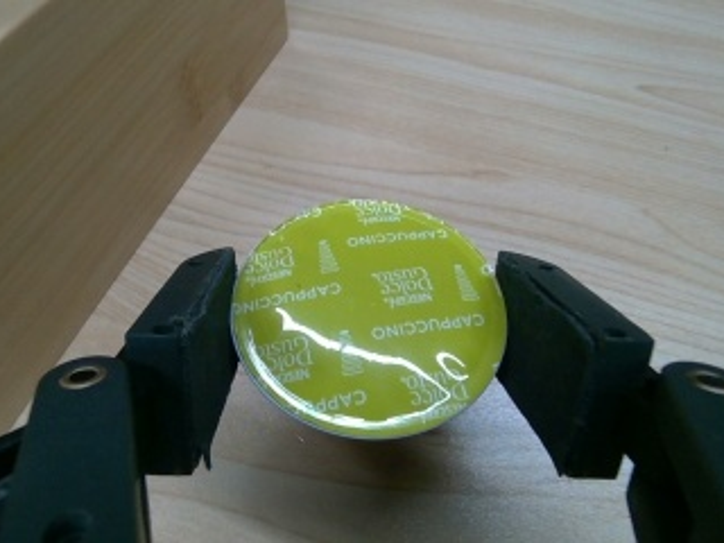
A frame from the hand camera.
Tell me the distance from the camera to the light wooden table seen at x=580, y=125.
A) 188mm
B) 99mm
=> A
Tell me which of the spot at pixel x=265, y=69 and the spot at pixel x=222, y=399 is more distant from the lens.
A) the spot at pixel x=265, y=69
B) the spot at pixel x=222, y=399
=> A
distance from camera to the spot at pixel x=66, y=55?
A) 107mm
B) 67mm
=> A
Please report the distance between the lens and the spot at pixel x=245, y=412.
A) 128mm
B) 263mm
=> A
